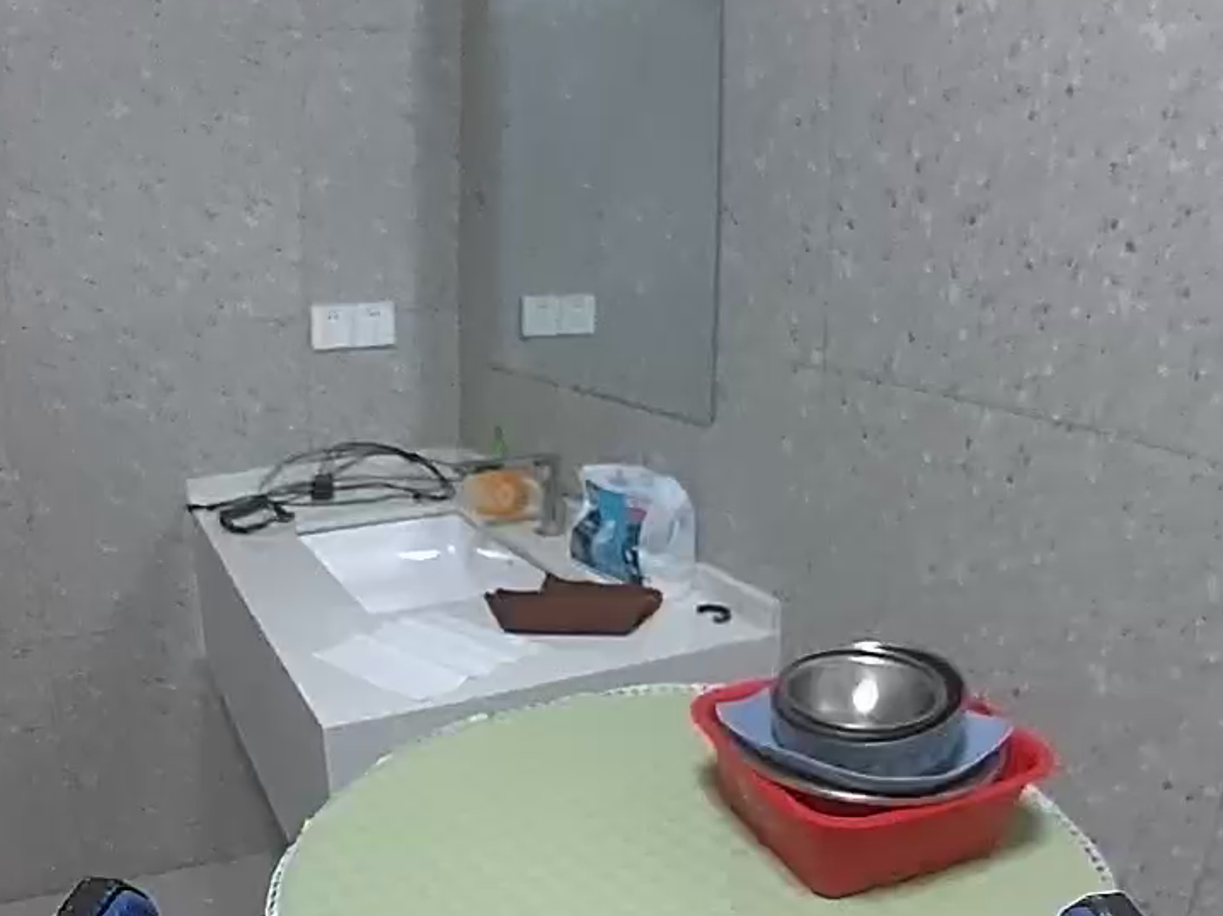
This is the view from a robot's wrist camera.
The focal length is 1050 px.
Does the metal bowl located at (883, 710) exceed the width that fits between gripper fingers opened to 11 centimeters? Return JSON.
Answer: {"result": true}
If the camera stays put, does the metal bowl located at (883, 710) need to go right or left to end up horizontally centred? Return JSON.
Answer: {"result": "left"}
